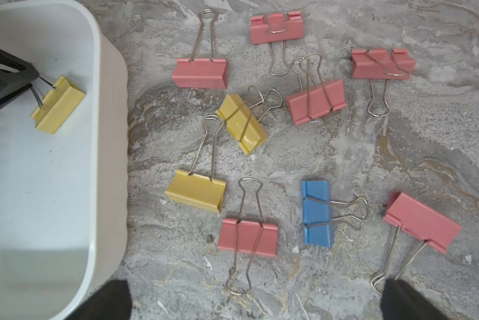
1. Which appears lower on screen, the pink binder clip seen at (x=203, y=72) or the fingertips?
The fingertips are lower in the picture.
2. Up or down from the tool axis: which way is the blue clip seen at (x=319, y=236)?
Move the gripper down.
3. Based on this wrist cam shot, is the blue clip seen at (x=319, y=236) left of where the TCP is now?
No.
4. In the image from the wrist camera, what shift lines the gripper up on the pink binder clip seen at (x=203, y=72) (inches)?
I'd say 2.1 inches left and 0.8 inches up.
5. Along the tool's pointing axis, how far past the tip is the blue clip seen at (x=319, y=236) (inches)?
About 4.4 inches along the axis.
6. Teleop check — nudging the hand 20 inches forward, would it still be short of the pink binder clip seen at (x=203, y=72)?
No.
